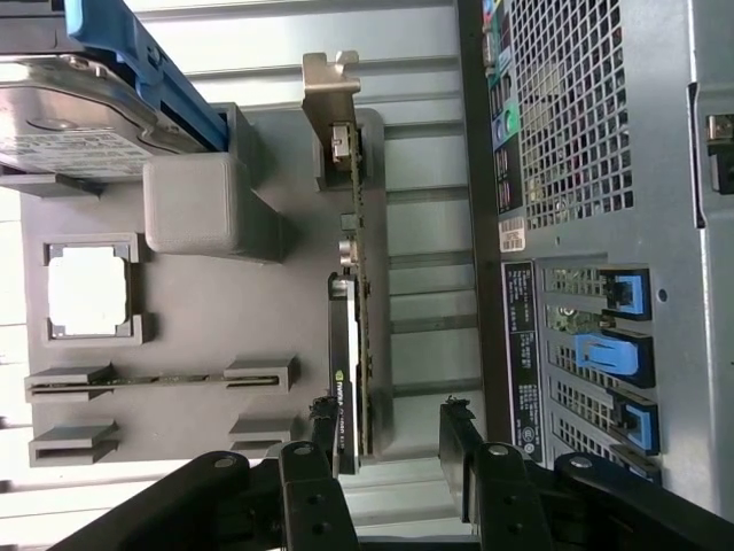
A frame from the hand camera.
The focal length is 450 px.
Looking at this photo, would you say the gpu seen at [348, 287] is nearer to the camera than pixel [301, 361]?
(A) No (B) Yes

B

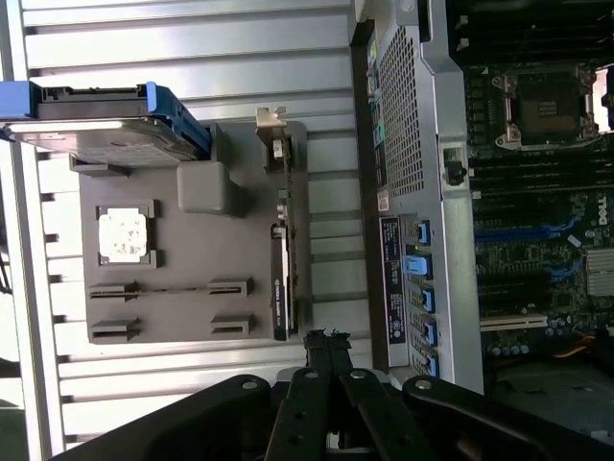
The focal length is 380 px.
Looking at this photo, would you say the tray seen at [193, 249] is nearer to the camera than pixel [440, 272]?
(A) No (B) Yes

A

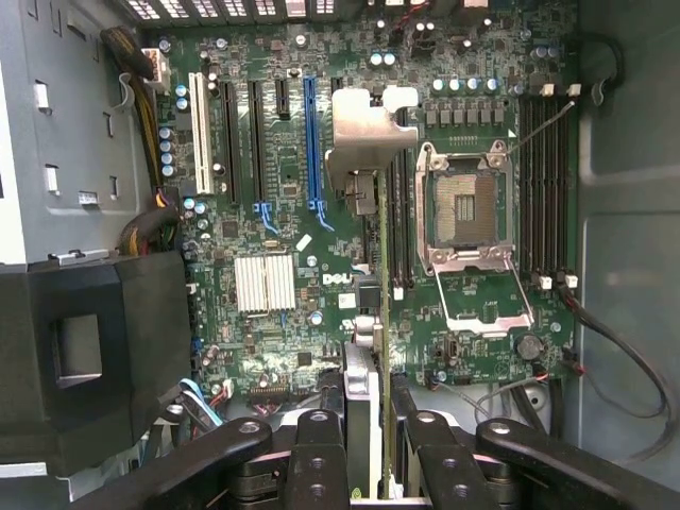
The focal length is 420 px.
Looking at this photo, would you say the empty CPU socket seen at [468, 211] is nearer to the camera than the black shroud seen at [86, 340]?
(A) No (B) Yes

A

